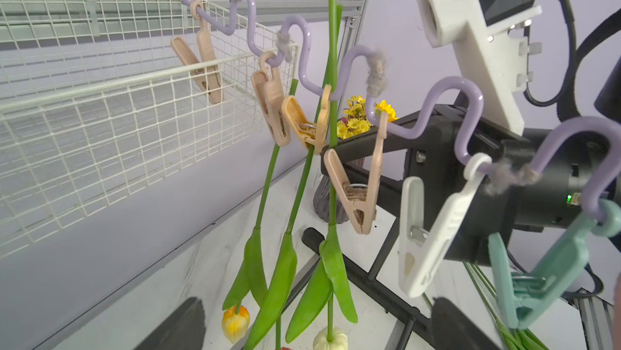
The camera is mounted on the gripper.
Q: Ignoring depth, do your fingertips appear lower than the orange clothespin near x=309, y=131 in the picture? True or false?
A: true
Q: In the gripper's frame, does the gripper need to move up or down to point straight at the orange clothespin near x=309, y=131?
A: up
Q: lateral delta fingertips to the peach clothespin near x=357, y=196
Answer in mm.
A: right: 23 mm
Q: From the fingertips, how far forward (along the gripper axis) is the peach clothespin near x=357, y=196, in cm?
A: approx. 8.0 cm
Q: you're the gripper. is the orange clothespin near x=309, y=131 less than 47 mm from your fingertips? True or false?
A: false
